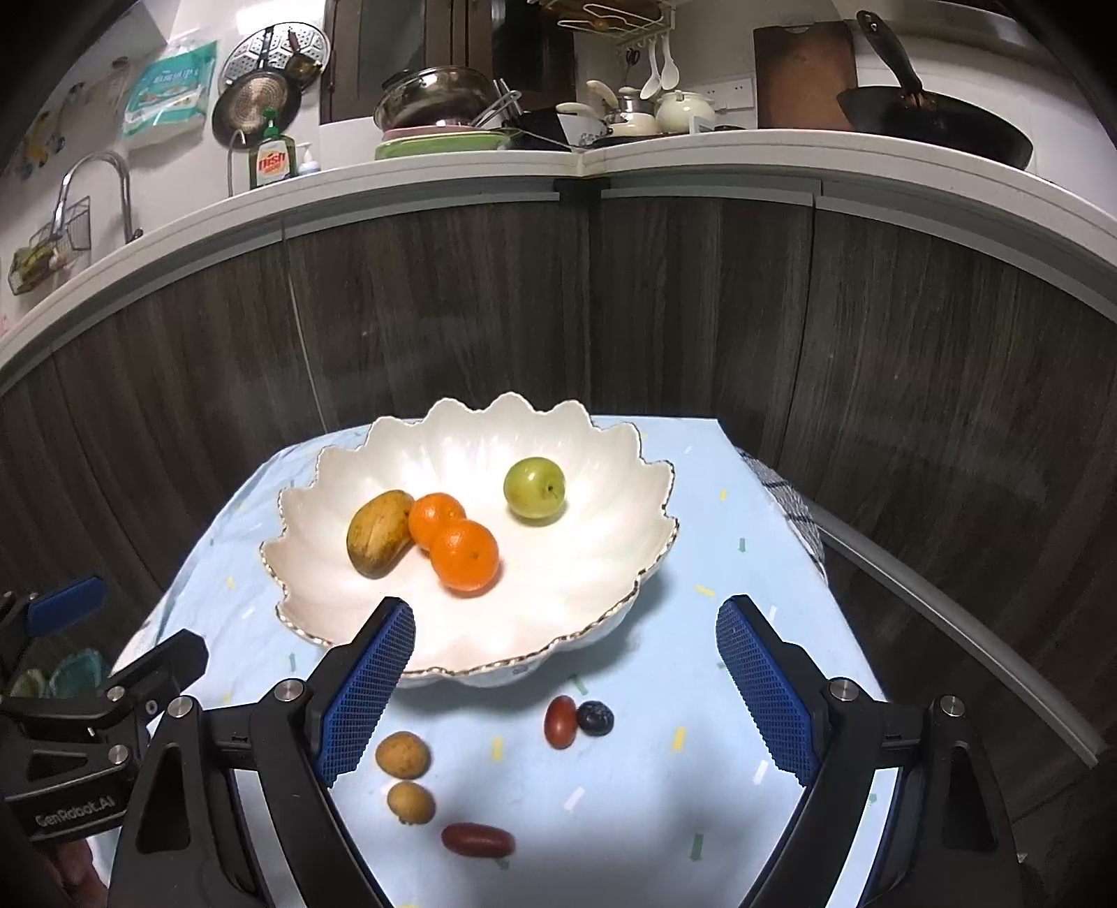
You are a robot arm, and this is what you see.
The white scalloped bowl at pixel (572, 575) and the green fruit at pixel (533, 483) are 74 mm apart.
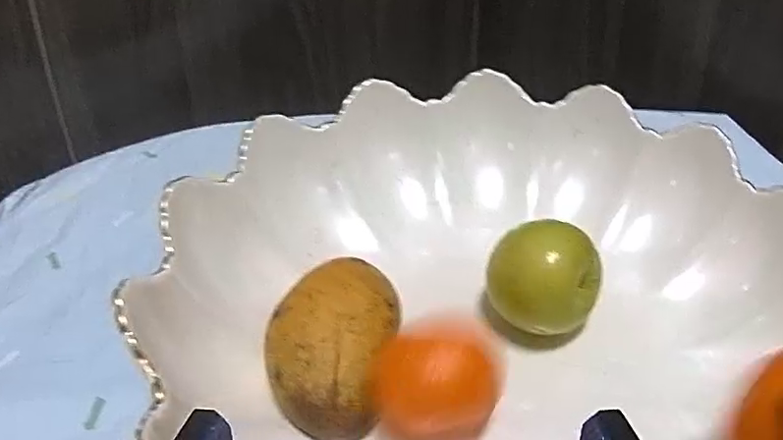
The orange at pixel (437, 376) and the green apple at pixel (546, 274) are 67 mm apart.
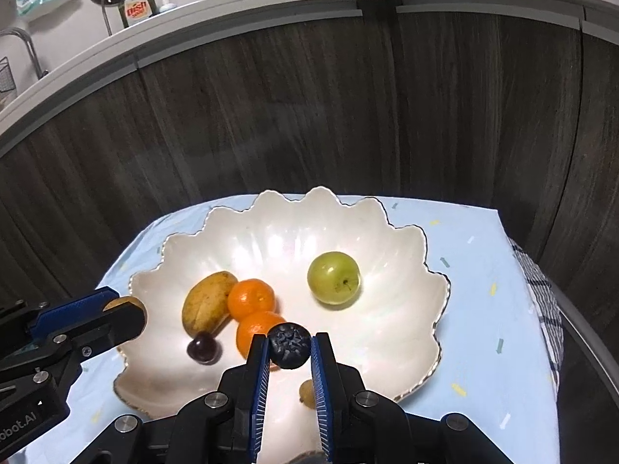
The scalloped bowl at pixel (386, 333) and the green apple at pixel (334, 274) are 68 mm apart.
